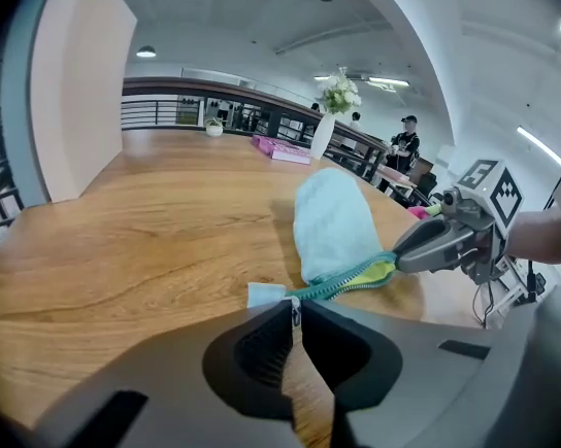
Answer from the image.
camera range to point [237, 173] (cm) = 31
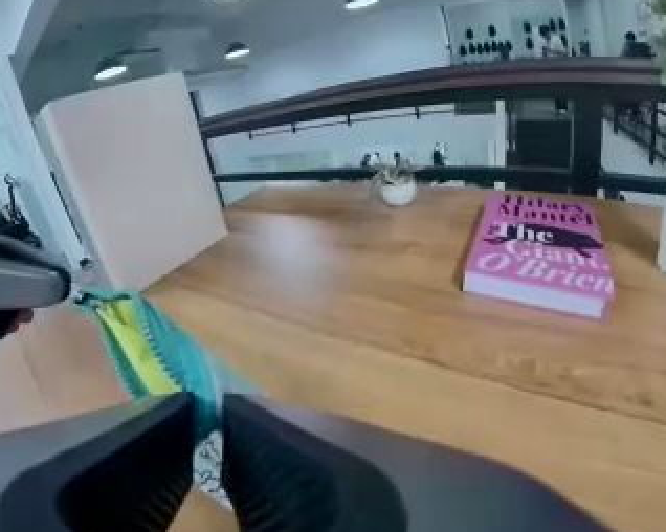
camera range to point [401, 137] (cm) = 532
